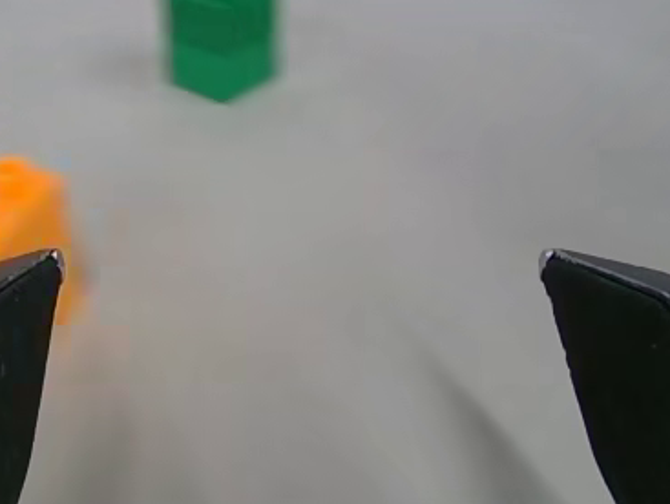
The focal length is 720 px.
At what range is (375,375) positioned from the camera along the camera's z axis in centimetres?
16.9

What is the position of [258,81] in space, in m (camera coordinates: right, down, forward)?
(-0.030, -0.066, 0.277)

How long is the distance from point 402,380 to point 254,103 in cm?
14.4

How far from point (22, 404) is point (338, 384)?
0.303ft

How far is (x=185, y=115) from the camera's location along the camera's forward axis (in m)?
0.264

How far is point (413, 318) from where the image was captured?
184 millimetres

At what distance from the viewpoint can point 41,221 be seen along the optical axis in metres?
0.152

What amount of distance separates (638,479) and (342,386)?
0.087 metres

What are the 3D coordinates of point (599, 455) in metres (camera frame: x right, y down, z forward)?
(0.033, 0.025, 0.094)

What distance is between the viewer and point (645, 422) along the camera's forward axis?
8.4 centimetres

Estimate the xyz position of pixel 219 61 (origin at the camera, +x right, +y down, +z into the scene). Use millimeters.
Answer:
(-42, -70, 260)

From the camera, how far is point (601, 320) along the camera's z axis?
9.4 cm

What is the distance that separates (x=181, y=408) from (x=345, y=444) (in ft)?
0.119

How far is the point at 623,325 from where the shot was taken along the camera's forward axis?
0.292 feet

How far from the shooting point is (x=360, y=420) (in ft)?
0.519

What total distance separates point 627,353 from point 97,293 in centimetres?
13.6

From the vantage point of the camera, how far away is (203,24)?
25.3cm
